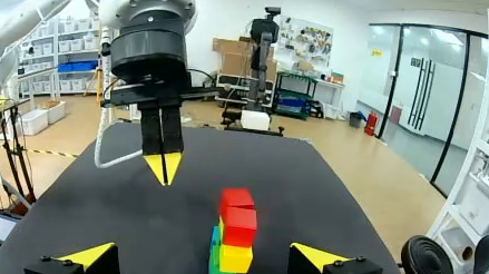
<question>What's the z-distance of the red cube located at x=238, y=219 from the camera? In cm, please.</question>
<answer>22.7 cm</answer>
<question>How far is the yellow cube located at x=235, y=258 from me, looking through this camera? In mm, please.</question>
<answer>225 mm</answer>
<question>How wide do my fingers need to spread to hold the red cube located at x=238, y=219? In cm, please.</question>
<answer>3.2 cm</answer>
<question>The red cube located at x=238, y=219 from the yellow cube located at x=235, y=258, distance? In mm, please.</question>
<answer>42 mm</answer>
